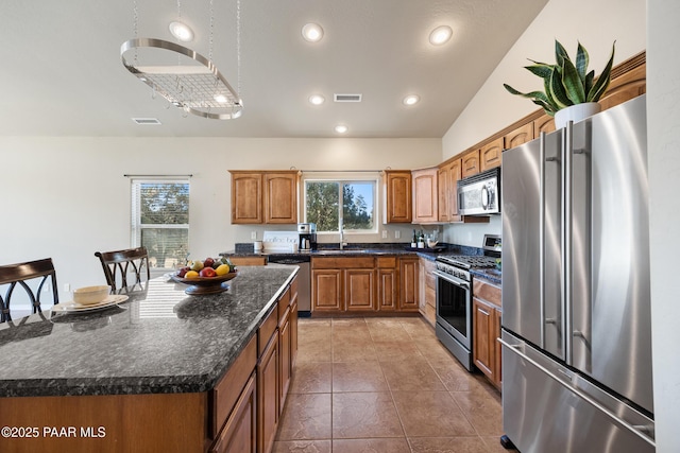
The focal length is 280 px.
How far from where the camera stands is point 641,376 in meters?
0.96

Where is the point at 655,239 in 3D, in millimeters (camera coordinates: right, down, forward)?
(917, 37, 806)

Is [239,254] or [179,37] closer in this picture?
[179,37]

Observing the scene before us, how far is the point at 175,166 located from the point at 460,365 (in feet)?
15.8

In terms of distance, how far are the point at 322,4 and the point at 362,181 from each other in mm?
2620

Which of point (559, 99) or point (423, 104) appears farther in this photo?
point (423, 104)

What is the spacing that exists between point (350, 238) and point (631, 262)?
378 cm

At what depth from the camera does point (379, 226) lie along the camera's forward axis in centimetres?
468

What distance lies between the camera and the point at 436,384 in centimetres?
230

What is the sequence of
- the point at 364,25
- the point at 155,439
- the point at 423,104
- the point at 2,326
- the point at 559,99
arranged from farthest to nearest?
the point at 423,104 > the point at 364,25 > the point at 559,99 > the point at 2,326 > the point at 155,439

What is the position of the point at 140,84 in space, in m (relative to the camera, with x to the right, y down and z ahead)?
(-2.45, -1.75, 3.41)

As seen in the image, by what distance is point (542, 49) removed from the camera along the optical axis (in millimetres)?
2484

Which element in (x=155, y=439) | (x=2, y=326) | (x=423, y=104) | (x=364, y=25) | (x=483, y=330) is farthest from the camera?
(x=423, y=104)

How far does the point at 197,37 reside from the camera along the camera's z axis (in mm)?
2783

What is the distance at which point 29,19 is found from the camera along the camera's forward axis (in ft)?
8.60

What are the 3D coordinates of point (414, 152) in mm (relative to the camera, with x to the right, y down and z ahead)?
(1265, -1257, 4680)

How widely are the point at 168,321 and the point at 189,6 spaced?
9.34ft

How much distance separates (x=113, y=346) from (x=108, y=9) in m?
3.20

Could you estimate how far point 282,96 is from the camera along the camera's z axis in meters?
3.62

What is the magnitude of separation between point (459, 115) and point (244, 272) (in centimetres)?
368

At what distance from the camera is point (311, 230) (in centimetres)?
445

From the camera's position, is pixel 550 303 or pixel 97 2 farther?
pixel 97 2

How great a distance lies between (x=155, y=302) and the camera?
1.40 metres
